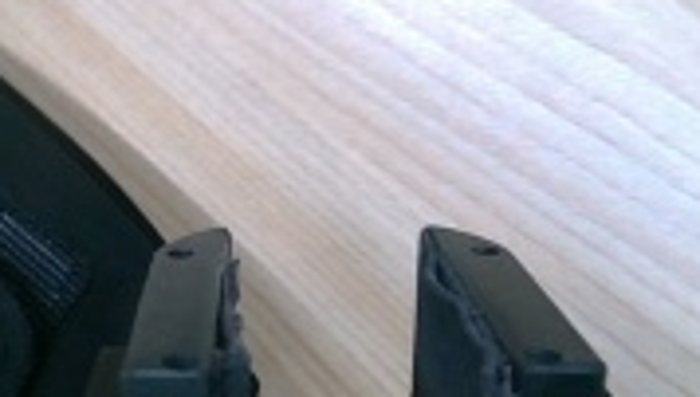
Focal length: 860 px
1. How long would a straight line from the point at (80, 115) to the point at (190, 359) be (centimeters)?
11.1
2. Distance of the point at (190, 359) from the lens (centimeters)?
7.5
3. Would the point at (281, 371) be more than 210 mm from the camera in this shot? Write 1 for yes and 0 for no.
0
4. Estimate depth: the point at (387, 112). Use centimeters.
17.1
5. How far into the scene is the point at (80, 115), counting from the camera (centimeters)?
17.2
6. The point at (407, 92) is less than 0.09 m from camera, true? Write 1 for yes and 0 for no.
0
